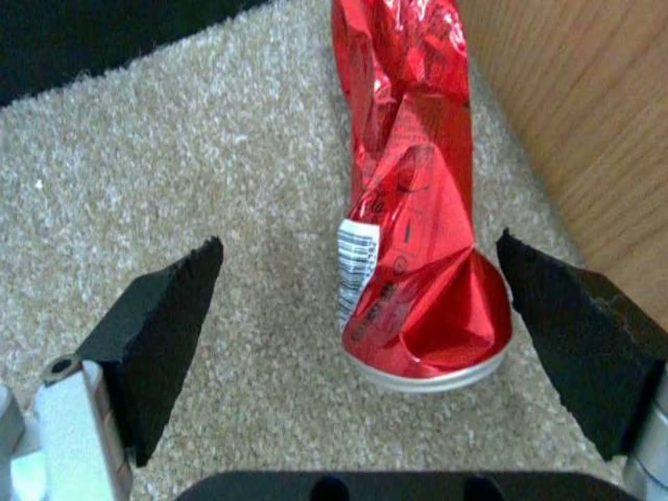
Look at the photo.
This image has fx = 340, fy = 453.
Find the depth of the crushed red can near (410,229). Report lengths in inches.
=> Approximately 4.4 inches.
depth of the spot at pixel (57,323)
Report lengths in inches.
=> Approximately 5.8 inches.
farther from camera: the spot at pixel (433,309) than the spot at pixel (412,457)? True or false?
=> False.
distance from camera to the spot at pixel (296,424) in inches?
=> Approximately 5.4 inches.
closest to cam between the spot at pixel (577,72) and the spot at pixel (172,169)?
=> The spot at pixel (577,72).
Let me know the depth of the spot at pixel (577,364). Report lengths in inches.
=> Approximately 3.4 inches.
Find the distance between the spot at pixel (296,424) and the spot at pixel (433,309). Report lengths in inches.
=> Approximately 2.8 inches.
